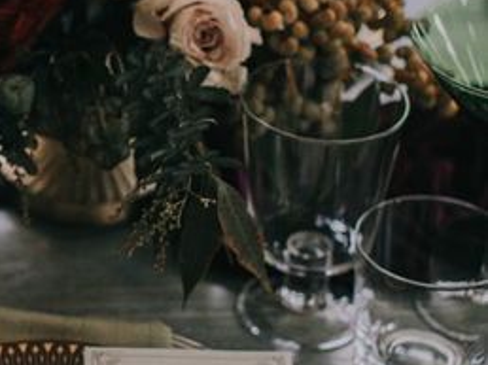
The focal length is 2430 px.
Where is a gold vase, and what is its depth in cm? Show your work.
Location: (78, 186)
Opposite edges: (29, 174), (129, 201)
Size in the image = √((129 - 29)² + (201 - 174)²) = 104 px
Physical size ≈ 6.6 cm
Depth = focal length · physical size / size in the image = 2430 · 6.6 / 104 = 154.2 cm
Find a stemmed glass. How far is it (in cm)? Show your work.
Location: (314, 193)
Opposite edges: (292, 345), (330, 80)
Size in the image = √((330 - 292)² + (345 - 80)²) = 268 px
Physical size ≈ 15.9 cm
Depth = focal length · physical size / size in the image = 2430 · 15.9 / 268 = 144.2 cm
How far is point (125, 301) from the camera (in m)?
1.474
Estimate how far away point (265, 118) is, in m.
1.441
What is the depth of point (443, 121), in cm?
157.1
